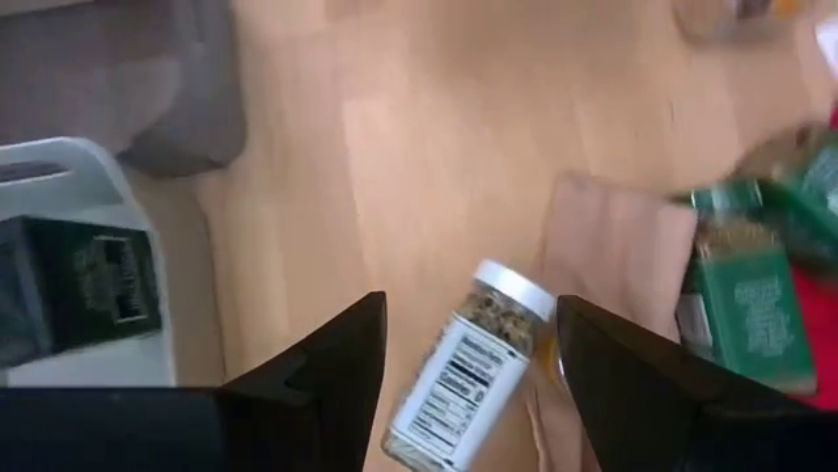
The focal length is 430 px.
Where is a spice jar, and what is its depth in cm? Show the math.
Location: (478, 359)
Edge pixels: (431, 352), (509, 396)
Size in pixels = sqrt((509 - 431)^2 + (396 - 352)^2) = 90 px
Actual size ≈ 4.2 cm
Distance = focal length * actual size / size in pixels = 430 * 4.2 / 90 = 20.1 cm
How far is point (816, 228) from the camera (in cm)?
20.8
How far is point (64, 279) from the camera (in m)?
0.18
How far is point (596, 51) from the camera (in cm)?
25.6
